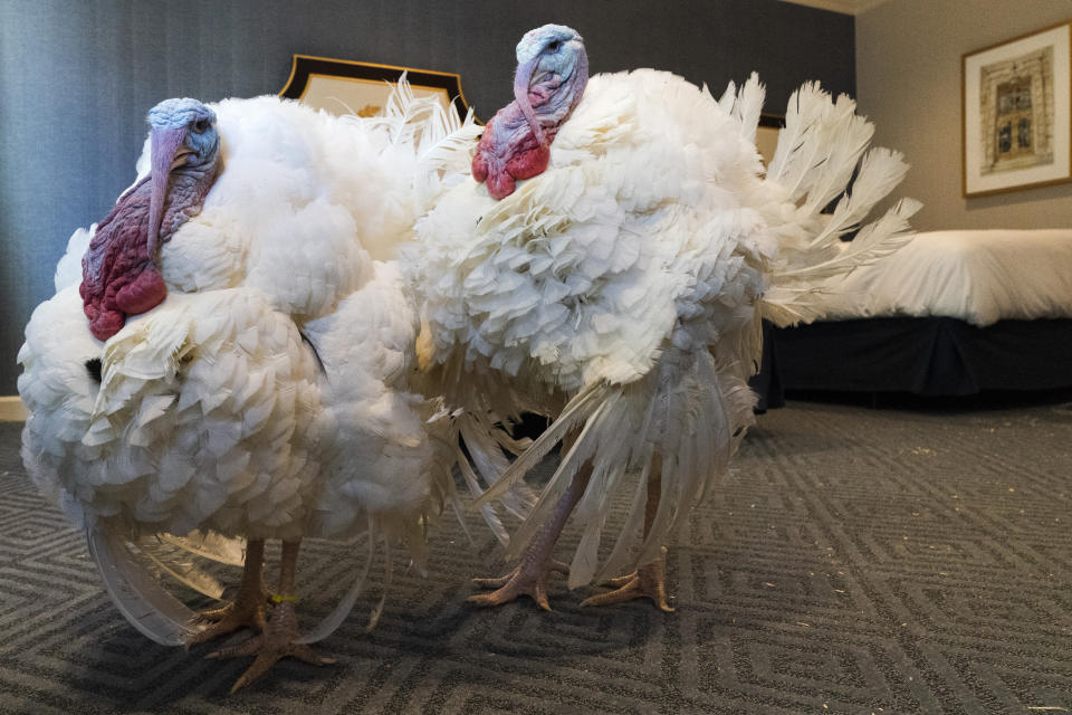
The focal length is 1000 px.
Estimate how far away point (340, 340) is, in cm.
129.3
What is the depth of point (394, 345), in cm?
133.2
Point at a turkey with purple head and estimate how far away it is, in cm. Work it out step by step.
Pixel: (242, 363)
Opposite edges: (166, 640), (309, 108)
Apparent span = √((309 − 166)² + (640 − 108)²) = 551 px
Real span ≈ 70.0 cm
Depth = focal length × real span / apparent span = 1000 × 70.0 / 551 = 127.0 cm
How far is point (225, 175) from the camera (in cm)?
130.8
